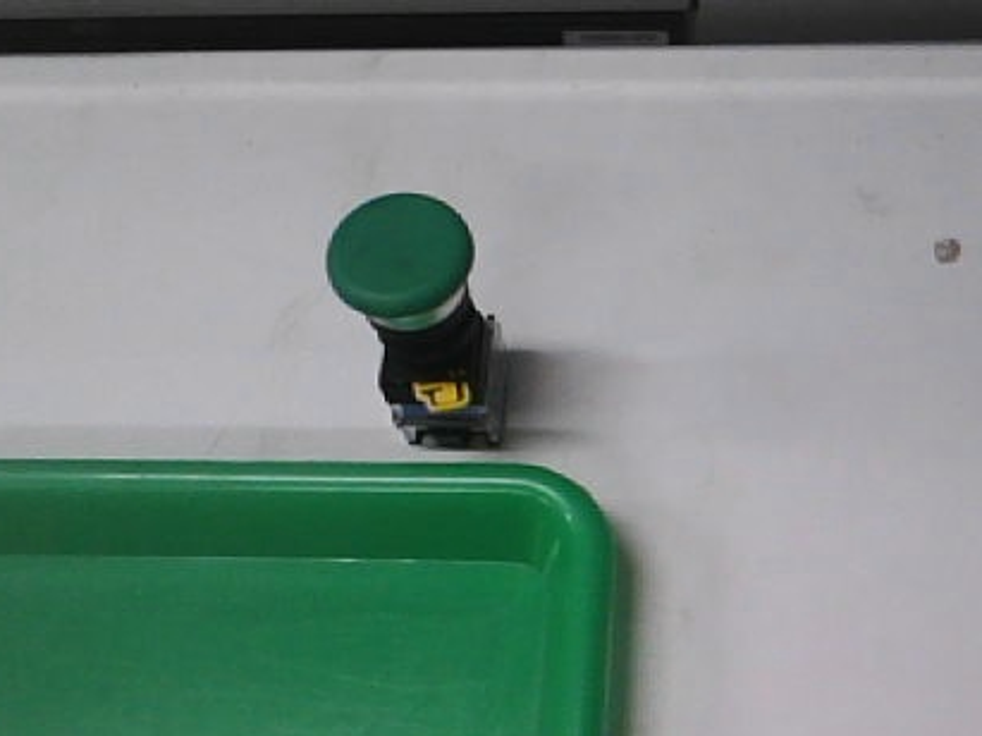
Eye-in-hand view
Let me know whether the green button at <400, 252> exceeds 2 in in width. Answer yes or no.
No.

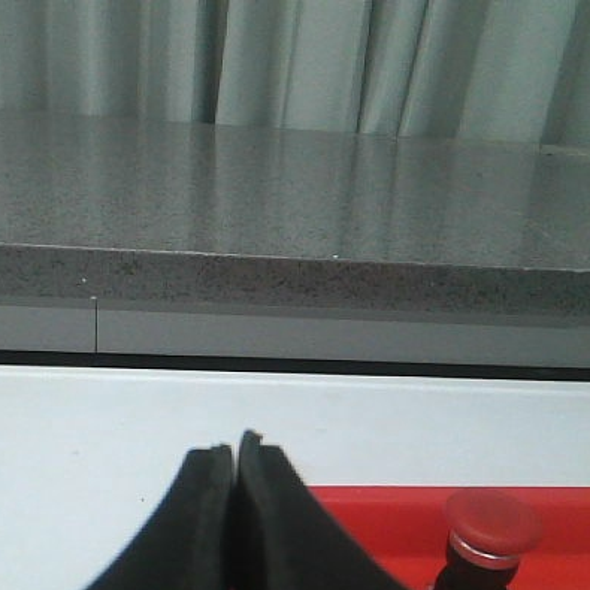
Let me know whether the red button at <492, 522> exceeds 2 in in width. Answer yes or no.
No.

